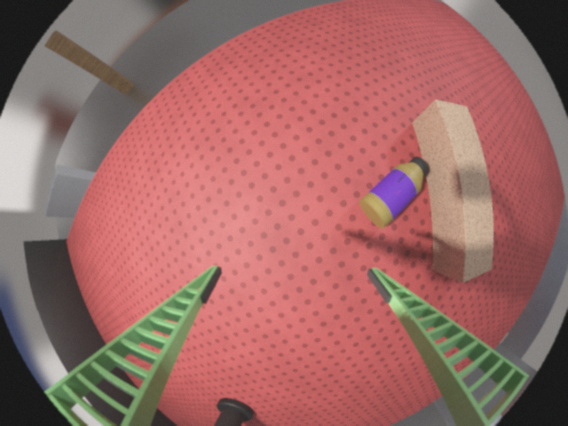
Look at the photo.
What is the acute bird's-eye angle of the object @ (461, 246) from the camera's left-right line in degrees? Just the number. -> 84
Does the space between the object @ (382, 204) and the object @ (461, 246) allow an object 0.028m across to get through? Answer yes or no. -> no
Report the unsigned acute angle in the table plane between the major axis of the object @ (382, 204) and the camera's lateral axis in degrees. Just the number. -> 40
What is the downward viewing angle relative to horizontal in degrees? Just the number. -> 82
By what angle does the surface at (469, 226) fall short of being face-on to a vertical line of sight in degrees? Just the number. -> 1
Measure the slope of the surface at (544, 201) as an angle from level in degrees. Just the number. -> 0
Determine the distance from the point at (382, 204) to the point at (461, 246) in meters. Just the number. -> 0.126
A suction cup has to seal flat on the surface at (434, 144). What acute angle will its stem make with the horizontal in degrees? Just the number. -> 0
